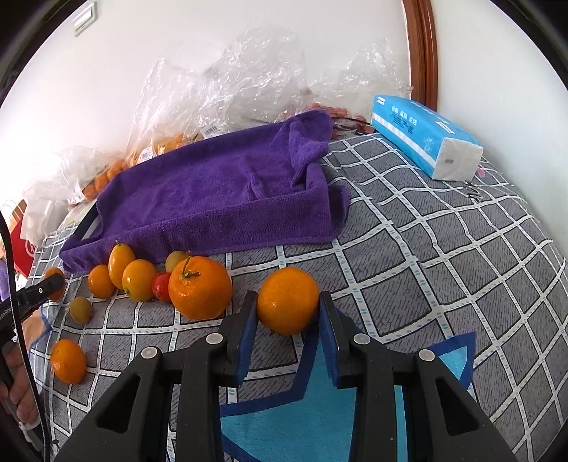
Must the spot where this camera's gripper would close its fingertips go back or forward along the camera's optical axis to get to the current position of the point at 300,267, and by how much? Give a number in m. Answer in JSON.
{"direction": "forward", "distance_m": 0.025}

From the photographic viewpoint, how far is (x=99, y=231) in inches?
8.79

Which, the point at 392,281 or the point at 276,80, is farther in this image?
the point at 276,80

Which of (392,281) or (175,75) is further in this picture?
(175,75)

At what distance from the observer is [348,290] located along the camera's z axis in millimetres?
132

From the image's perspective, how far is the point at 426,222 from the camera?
5.99 inches

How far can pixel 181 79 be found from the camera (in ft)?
0.988

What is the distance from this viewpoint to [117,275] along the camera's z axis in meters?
0.145

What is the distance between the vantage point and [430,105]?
0.379 metres

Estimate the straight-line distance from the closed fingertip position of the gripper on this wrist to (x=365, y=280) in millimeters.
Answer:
50

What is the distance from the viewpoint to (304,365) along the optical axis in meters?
0.106

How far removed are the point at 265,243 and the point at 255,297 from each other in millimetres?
66

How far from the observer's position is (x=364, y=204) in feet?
0.570

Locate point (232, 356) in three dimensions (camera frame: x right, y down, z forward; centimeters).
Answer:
(-1.9, 3.9, 6.6)

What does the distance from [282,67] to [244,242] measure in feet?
0.866

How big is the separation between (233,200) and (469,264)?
223 millimetres

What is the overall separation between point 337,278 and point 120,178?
38.8cm

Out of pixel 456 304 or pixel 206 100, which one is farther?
pixel 206 100

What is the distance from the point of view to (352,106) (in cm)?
33.6

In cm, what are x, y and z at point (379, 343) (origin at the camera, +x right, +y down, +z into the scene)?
(3.3, 3.7, 6.9)

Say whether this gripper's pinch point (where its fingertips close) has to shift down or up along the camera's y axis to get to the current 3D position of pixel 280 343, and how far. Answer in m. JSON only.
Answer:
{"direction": "down", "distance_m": 0.022}

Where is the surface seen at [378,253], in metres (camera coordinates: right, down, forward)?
(0.062, 0.007, 0.141)

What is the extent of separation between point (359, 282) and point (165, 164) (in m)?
0.336

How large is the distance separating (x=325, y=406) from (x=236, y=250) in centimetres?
12.8

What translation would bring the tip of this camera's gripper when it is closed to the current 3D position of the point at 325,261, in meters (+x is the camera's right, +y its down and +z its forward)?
(0.025, -0.023, 0.024)

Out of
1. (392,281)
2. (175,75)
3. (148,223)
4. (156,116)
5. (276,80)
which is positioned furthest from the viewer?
(156,116)

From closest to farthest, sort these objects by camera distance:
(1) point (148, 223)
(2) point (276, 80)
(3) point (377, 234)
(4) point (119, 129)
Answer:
(3) point (377, 234) → (1) point (148, 223) → (2) point (276, 80) → (4) point (119, 129)
